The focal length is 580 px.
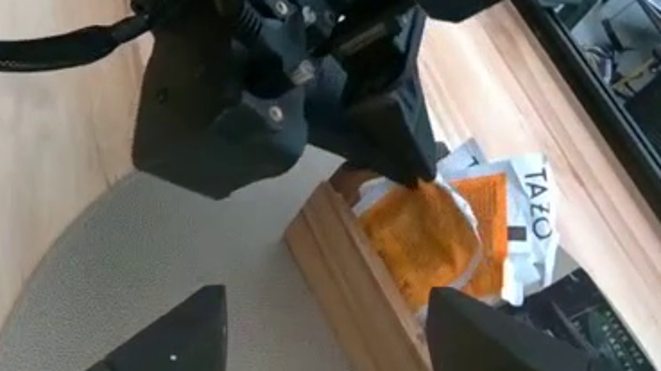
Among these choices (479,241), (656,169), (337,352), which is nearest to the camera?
(479,241)

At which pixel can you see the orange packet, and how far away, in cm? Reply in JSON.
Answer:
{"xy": [425, 239], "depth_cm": 26.3}

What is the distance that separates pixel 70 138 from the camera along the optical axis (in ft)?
0.920

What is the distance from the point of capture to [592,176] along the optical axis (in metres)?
0.473

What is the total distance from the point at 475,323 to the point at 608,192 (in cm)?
42.4

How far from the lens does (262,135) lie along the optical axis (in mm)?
161

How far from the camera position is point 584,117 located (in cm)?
52.3

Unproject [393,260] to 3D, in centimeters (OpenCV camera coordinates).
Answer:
(2.7, 3.4, 26.4)

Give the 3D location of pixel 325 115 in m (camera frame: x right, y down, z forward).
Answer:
(-0.003, -0.027, 0.233)

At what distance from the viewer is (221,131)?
0.518ft

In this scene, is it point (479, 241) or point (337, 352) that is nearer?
point (479, 241)

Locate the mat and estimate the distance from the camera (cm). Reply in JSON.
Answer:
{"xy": [144, 269], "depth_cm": 25.6}

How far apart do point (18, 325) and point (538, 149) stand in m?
0.380

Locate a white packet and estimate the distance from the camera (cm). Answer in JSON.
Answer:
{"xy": [520, 217], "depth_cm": 27.0}

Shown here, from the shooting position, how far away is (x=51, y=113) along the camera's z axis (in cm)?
28.4

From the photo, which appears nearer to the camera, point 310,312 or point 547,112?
point 310,312

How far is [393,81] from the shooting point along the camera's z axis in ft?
0.723

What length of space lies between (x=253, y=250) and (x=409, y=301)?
0.271 ft

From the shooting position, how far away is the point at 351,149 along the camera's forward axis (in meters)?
0.245

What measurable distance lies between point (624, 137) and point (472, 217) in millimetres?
314
